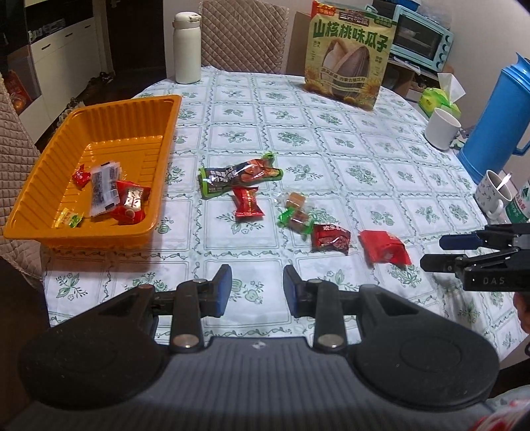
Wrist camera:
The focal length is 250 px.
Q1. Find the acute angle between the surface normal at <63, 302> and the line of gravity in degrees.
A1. 0 degrees

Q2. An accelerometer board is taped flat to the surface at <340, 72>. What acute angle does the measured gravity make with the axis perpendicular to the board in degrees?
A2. 86 degrees

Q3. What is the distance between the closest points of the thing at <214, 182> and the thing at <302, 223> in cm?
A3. 5.8 centimetres

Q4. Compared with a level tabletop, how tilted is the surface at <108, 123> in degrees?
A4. 76 degrees

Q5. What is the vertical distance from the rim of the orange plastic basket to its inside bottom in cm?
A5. 6.4 centimetres

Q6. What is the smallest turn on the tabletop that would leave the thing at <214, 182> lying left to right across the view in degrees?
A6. 27 degrees

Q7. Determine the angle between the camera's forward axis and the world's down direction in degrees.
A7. 38 degrees

